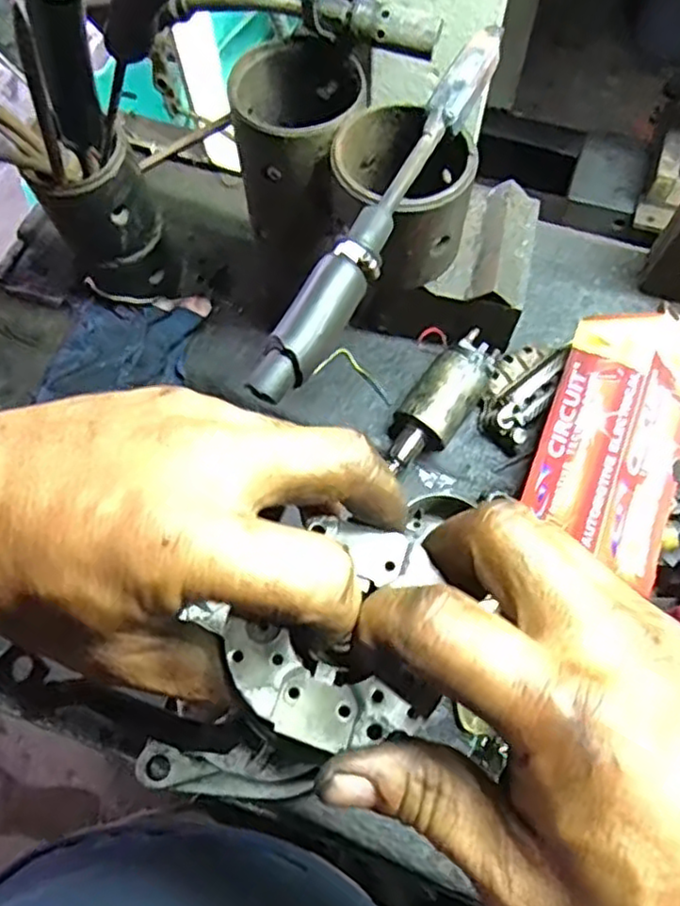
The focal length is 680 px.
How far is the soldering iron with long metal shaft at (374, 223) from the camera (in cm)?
38.5
